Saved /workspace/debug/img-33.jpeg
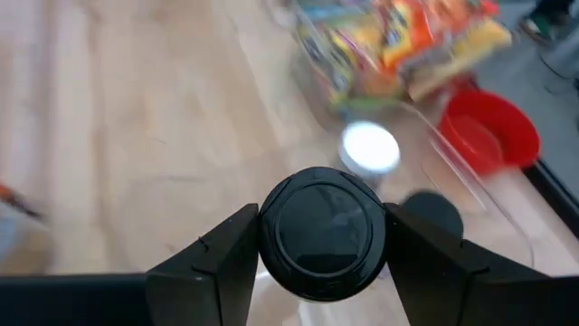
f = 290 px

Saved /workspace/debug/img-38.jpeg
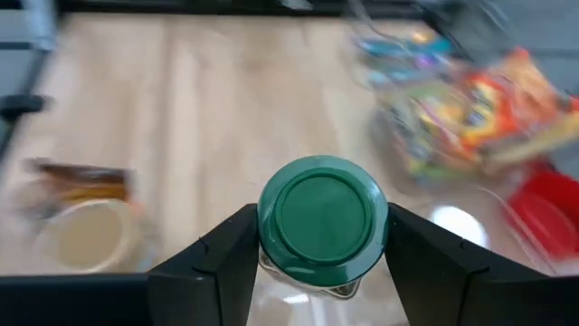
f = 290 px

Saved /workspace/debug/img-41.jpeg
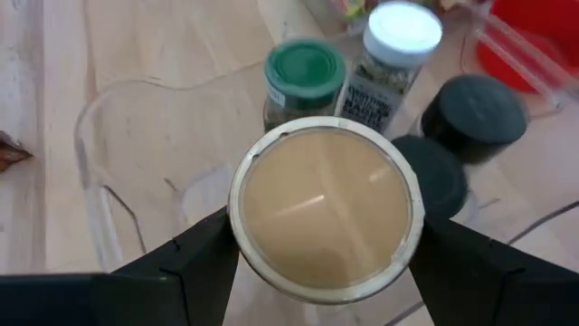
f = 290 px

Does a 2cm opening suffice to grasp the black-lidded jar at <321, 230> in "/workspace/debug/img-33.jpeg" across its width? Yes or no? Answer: No.
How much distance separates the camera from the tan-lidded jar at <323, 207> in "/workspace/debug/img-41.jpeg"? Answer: 9.1cm.
